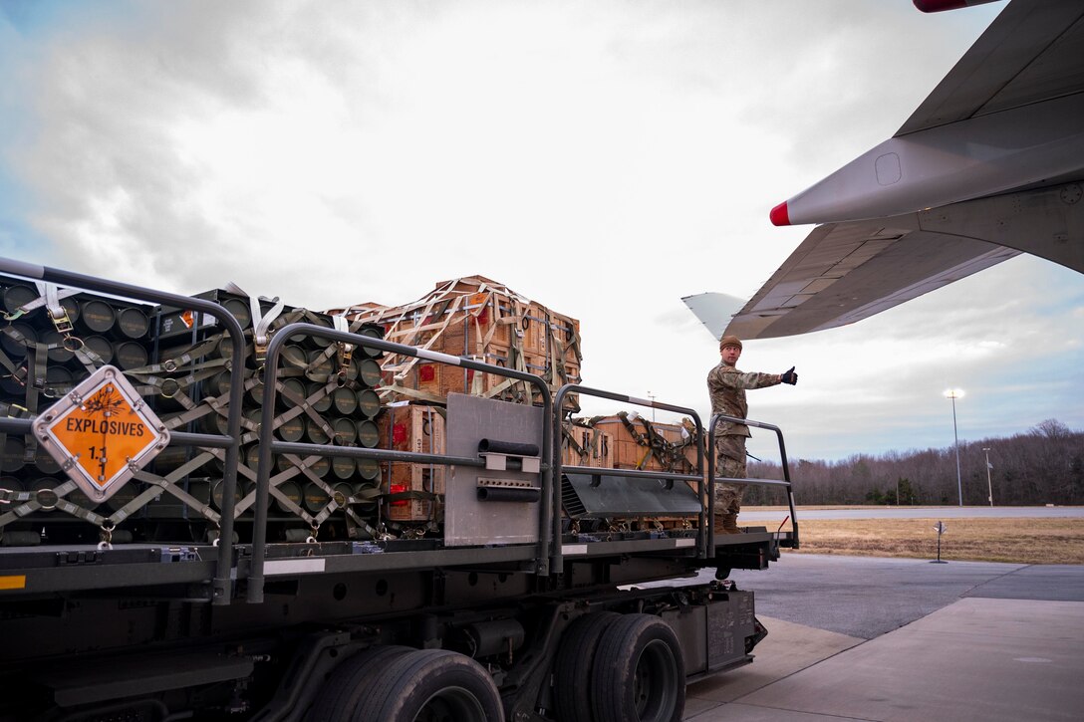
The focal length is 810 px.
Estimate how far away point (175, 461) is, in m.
4.76
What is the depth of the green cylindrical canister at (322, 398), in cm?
499.2
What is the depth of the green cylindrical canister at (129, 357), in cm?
473.0
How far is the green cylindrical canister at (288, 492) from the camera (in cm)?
485.5
